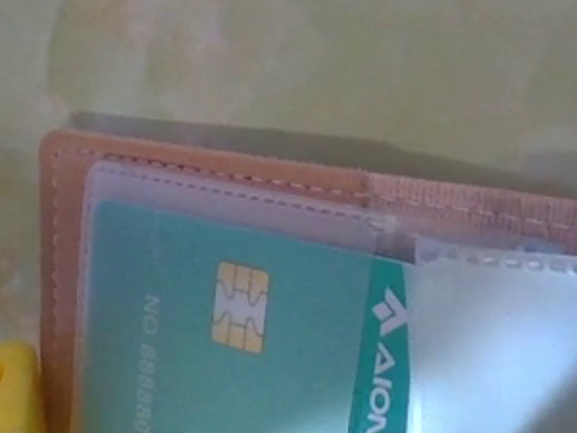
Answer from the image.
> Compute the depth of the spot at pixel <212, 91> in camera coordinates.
11.1 cm
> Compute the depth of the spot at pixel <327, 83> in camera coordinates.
10.0 cm
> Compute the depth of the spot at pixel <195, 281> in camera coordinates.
11.0 cm
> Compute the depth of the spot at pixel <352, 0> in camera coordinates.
9.8 cm
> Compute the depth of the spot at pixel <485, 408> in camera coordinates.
8.4 cm
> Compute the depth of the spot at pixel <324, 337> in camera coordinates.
9.6 cm
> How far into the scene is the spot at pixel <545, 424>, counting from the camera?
8.0 cm
